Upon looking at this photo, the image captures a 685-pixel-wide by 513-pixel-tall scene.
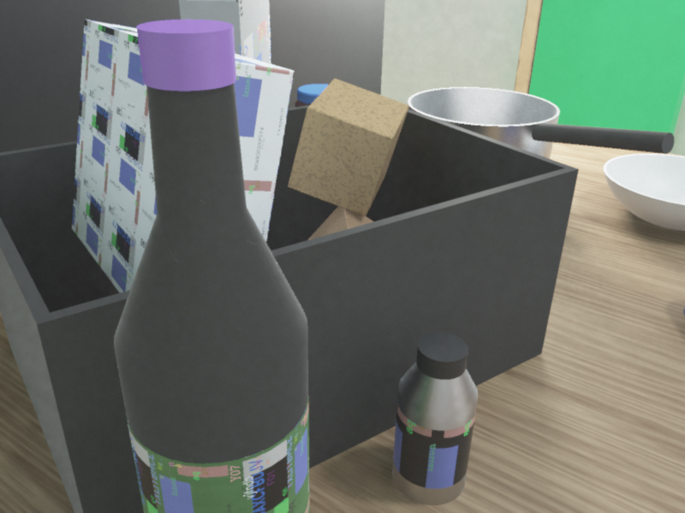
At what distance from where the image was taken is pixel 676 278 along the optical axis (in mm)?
681

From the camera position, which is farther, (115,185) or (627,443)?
(627,443)

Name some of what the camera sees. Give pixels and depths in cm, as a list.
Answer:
- bottle [209,304]: 22.1 cm

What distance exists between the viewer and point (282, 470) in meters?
0.26

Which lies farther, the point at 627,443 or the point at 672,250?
the point at 672,250

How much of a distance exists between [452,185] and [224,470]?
401 mm

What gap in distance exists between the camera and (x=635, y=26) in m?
2.86

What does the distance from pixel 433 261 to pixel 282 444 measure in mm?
203

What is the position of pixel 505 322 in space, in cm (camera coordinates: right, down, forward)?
(12.9, 5.2, 50.4)

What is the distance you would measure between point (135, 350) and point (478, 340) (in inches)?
12.56

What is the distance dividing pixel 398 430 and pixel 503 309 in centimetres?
14.6

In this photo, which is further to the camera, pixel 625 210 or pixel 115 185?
pixel 625 210

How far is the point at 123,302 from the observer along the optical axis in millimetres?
304

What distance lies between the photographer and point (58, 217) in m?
0.52

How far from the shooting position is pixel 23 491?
0.41 meters

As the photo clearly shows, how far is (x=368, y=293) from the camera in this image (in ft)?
1.31

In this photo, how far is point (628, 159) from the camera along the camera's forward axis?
2.867 ft

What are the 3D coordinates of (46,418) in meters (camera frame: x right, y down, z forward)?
(-0.182, 0.100, 0.392)
